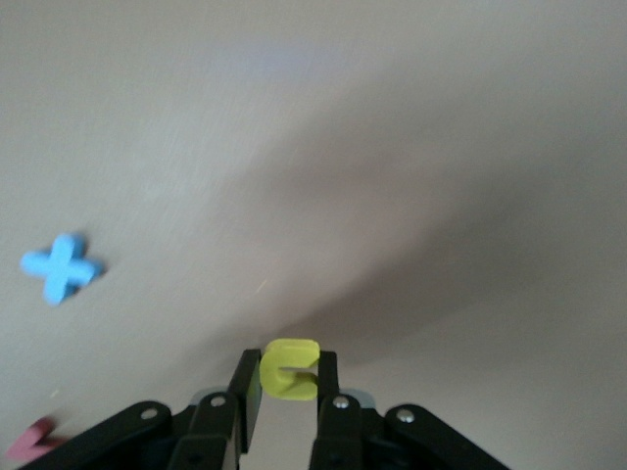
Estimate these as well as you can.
Q1. distance from camera to pixel <184, 133>?
A1. It's roughly 160 mm from the lens.

Q2. Let me know the depth of pixel <125, 412>.
A2. That's 111 mm.

Q3. Pixel <47, 322> — depth?
A3. I'd say 175 mm.

